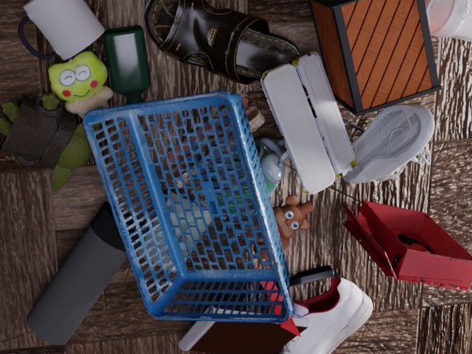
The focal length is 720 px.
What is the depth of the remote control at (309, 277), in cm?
130.1
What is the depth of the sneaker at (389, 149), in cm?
116.4
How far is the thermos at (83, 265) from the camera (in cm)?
120.7
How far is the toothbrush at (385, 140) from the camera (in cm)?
125.2
